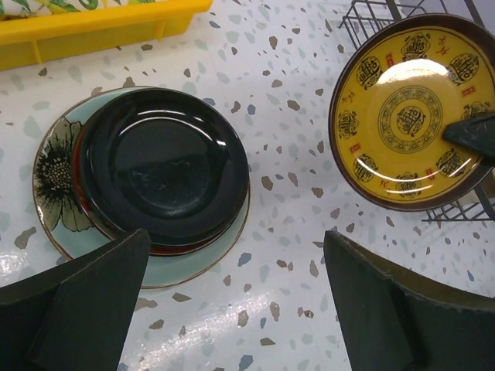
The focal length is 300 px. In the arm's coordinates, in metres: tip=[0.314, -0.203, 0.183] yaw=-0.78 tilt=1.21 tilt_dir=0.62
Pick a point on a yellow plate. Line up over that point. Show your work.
Yellow plate: at (420, 77)
Spot straight below the gripper: (172, 263)
Offset right in the picture ≈ 0.149 m
Offset up in the picture ≈ 0.136 m
Picture right, in the arm's axes = (cos(yaw), sin(yaw)) = (cos(-0.78), sin(-0.78)) = (0.711, -0.703)
Picture up, in the arm's axes = (-sin(yaw), cos(yaw)) = (0.703, 0.711)
Move = offset right · picture right + offset up · picture up = 0.149 · (0.711, -0.703) + 0.136 · (0.703, 0.711) = (0.202, -0.008) m
New position = tip + move = (0.314, -0.203) + (0.202, -0.008) = (0.516, -0.211) m
Distance to move = √(0.202² + (-0.008)²) = 0.202 m
Already lined up (within 0.02 m)? 0.202 ≥ 0.02, so no
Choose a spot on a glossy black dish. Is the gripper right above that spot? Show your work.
Glossy black dish: at (162, 161)
Spot straight below the gripper: (172, 263)
Offset right in the picture ≈ -0.021 m
Offset up in the picture ≈ 0.087 m
Picture right, in the arm's axes = (cos(yaw), sin(yaw)) = (cos(-0.78), sin(-0.78)) = (0.711, -0.703)
Picture up, in the arm's axes = (-sin(yaw), cos(yaw)) = (0.703, 0.711)
Move = offset right · picture right + offset up · picture up = -0.021 · (0.711, -0.703) + 0.087 · (0.703, 0.711) = (0.046, 0.077) m
New position = tip + move = (0.314, -0.203) + (0.046, 0.077) = (0.360, -0.126) m
Distance to move = √(0.046² + 0.077²) = 0.090 m
Lined up (within 0.02 m)? 0.090 ≥ 0.02, so no
